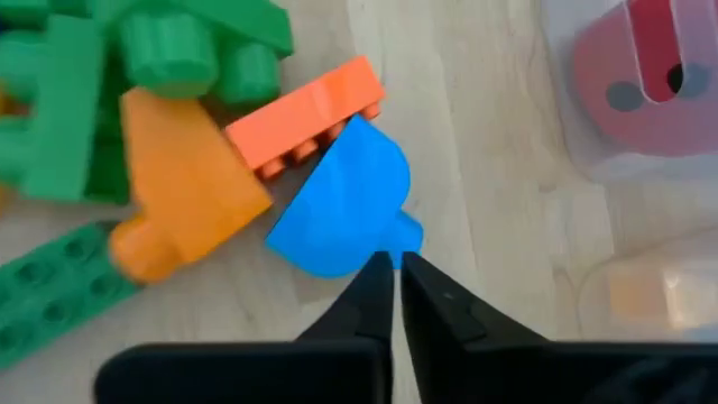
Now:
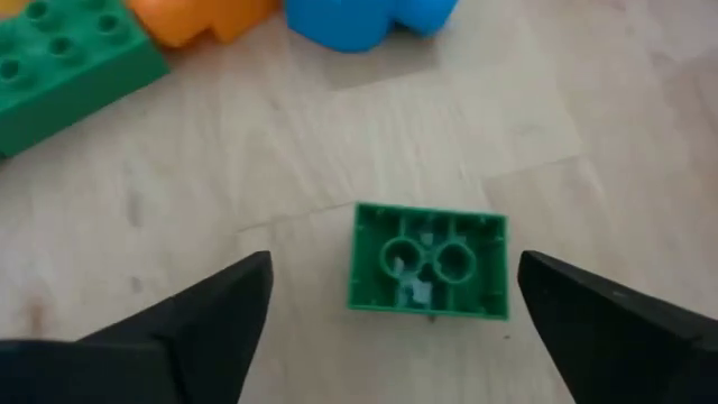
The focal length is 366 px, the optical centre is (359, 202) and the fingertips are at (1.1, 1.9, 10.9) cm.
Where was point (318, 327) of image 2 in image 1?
out of view
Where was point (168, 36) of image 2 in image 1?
[148, 275]
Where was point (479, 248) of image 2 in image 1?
out of view
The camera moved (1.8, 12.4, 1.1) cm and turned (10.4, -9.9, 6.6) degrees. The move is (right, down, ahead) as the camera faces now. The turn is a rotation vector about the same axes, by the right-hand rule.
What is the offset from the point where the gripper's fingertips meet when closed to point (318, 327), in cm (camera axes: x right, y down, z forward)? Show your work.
Same point in image 1: out of view, so can't triangulate
Estimated depth ≈ 12.5 cm
Right of the camera = (x − centre x) × depth ÷ focal length = (318 − 359) × 12.5 ÷ 366 = -1.4 cm
Down from the camera = (y − centre y) × depth ÷ focal length = (327 − 202) × 12.5 ÷ 366 = 4.3 cm
From the fingertips = (right, down, depth) − fingertips = (-1.4, 4.3, 12.5) − (1.1, 1.9, 10.9) = (-2.5, 2.4, 1.6) cm
If I closed now, would that point be between the fingertips? no
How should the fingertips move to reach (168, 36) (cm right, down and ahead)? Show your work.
Same point in image 1: (148, 275)
Lens distortion: small
With the camera's turn undone = (148, 275) rotated by (-10.4, 9.9, -6.6) degrees = (229, 359)
Disparity in y = 359 − 36 = 323 px
Pixels from centre = 359 − 202 = 157 px
Depth = (focal length × move down − pixels from centre × move ahead) ÷ disparity = (366 × 12.4 − 157 × 1.1) ÷ 323 = (4538.4 − 172.7) ÷ 323 = 4365.7 ÷ 323 = 13.5 cm
Right of the camera = (x − centre x) × depth ÷ focal length = (168 − 359) × 13.5 ÷ 366 = -7.0 cm
Down from the camera = (y − centre y) × depth ÷ focal length = (36 − 202) × 13.5 ÷ 366 = -6.1 cm
From the fingertips = (right, down, depth) − fingertips = (-7.0, -6.1, 13.5) − (1.1, 1.9, 10.9) = (-8.1, -8.0, 2.6) cm
If I closed now, would that point be between the fingertips? no
